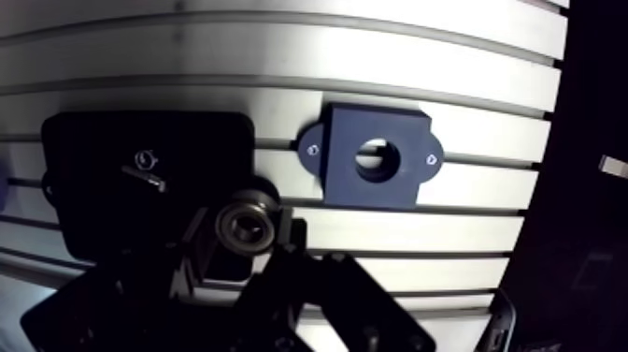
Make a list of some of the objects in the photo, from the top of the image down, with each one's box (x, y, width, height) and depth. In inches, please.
- dark blue block: [299, 104, 144, 105], 10.3 in
- dark blue block: [0, 161, 8, 52], 11.3 in
- metal bolt: [121, 166, 45, 27], 10.8 in

